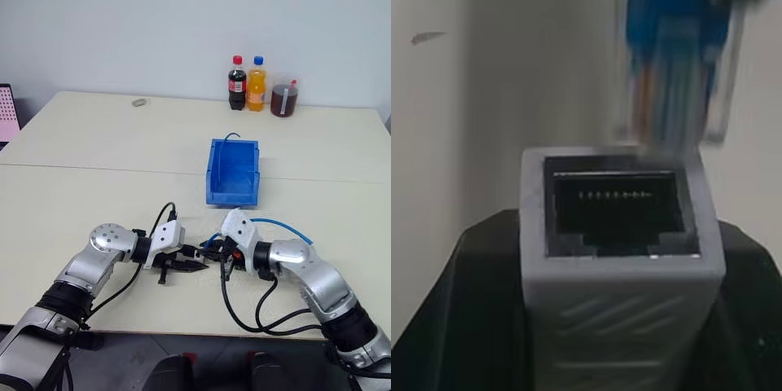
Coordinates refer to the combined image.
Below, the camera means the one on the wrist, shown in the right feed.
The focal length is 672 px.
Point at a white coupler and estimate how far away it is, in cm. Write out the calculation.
Position in the image: (620, 269)
Edge pixels: (522, 280), (722, 280)
Size in the image = 722 − 522 = 200 px
Physical size ≈ 2.0 cm
Distance from the camera = focal length × physical size / size in the image = 672 × 2.0 / 200 = 6.7 cm
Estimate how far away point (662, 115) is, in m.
0.073
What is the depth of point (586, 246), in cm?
7.0
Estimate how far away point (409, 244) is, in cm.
10.8
